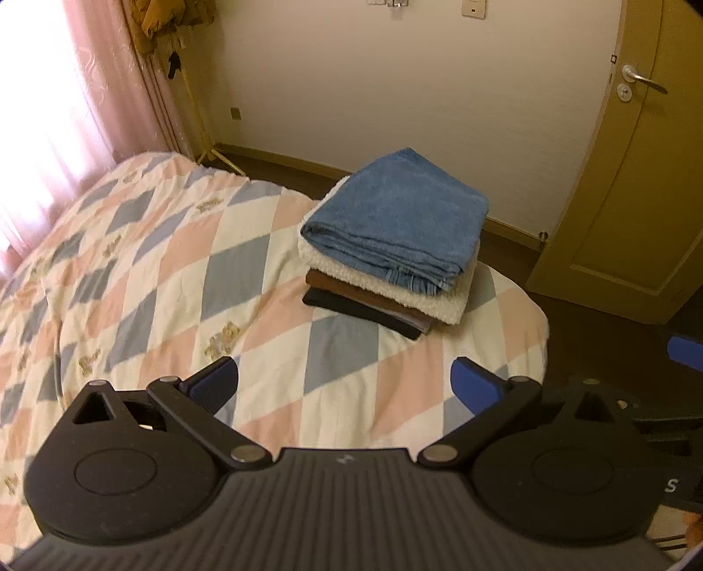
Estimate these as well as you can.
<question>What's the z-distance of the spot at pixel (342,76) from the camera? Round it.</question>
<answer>It's roughly 131 cm from the lens.</answer>
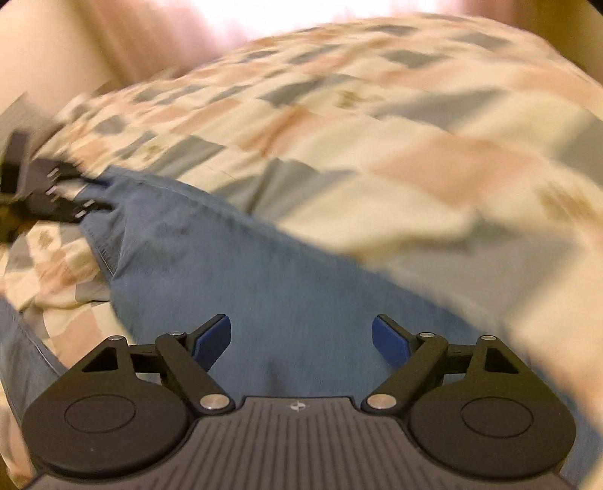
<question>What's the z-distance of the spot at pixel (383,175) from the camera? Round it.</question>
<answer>It's roughly 28 cm from the lens.</answer>
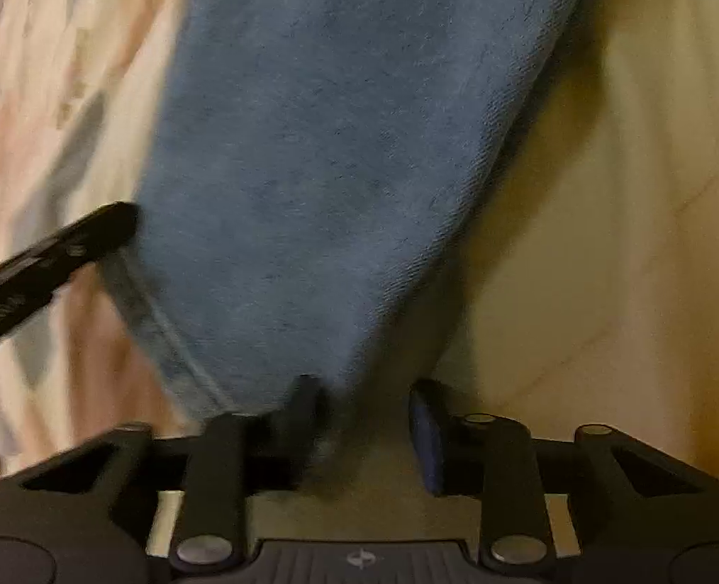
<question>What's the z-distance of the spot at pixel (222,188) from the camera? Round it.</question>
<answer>It's roughly 18 cm from the lens.</answer>
